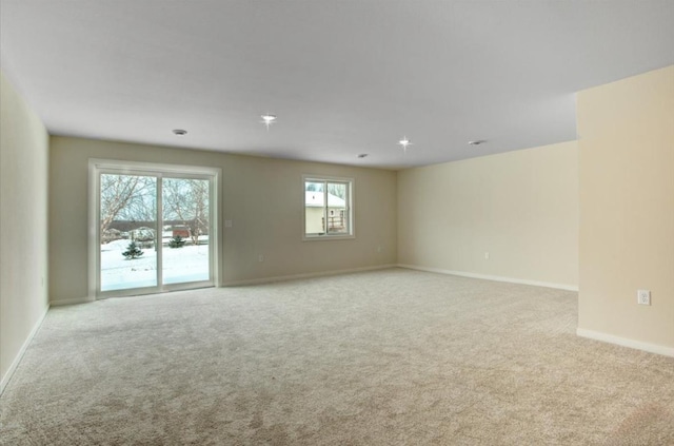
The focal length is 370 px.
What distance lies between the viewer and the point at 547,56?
269 cm

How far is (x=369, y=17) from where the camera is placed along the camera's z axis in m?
2.12

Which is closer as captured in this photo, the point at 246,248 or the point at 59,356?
the point at 59,356

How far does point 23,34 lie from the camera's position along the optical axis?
227 centimetres

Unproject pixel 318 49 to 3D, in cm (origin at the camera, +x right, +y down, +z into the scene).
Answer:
(-13, -118, 252)

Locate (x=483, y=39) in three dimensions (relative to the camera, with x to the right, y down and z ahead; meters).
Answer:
(0.96, -1.20, 2.41)

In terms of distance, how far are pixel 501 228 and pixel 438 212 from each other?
4.62 feet

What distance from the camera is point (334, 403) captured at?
2221 millimetres

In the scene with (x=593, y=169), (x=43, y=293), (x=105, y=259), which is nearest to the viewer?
(x=593, y=169)

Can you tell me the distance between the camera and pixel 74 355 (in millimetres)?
3055

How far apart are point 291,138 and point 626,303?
13.7ft

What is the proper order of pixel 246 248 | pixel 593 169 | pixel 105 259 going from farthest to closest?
1. pixel 246 248
2. pixel 105 259
3. pixel 593 169

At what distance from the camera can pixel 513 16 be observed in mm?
2139

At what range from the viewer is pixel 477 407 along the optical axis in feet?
7.07

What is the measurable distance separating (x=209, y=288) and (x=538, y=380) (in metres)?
4.95

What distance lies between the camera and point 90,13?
6.73ft

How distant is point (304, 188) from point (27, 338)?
15.8 ft

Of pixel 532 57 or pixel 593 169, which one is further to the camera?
pixel 593 169

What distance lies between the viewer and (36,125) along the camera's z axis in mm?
3904

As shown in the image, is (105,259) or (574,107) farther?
(105,259)

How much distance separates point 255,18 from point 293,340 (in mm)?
2586

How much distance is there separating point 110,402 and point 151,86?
246cm

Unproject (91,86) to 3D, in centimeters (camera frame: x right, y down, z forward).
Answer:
(-211, -117, 317)
